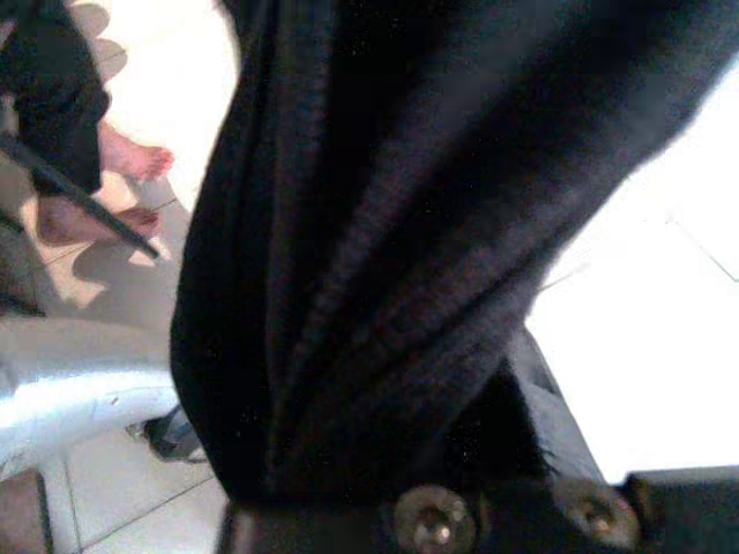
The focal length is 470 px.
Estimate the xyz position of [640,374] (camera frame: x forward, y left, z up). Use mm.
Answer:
(676, -404, -152)

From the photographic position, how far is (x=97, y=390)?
12.17 inches

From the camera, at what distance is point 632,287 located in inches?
28.82

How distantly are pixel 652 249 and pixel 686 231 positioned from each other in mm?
65

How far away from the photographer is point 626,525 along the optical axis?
2.03 inches

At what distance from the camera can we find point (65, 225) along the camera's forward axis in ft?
2.759

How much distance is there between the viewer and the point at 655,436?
63.7 centimetres

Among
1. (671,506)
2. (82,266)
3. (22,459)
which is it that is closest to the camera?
(671,506)

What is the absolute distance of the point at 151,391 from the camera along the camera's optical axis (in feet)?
1.162

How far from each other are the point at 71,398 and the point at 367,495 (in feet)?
0.994

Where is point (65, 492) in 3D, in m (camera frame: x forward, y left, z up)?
(0.784, 0.541, -0.385)

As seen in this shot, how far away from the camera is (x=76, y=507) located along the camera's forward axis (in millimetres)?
769

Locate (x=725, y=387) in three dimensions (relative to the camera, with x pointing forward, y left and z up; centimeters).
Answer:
(64.4, -50.9, -16.4)

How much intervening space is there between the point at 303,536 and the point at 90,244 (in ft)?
3.756

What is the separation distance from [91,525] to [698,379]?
3.253 feet

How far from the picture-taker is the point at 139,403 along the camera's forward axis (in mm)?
346

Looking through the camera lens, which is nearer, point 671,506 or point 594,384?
point 671,506

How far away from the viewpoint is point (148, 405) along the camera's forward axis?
1.167 feet

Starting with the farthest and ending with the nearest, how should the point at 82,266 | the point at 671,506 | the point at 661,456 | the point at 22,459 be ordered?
the point at 82,266, the point at 661,456, the point at 22,459, the point at 671,506

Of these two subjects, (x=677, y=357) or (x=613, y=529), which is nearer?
(x=613, y=529)

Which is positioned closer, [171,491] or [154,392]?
[154,392]

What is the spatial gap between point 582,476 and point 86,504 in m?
0.950

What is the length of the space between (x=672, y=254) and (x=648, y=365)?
0.646 ft
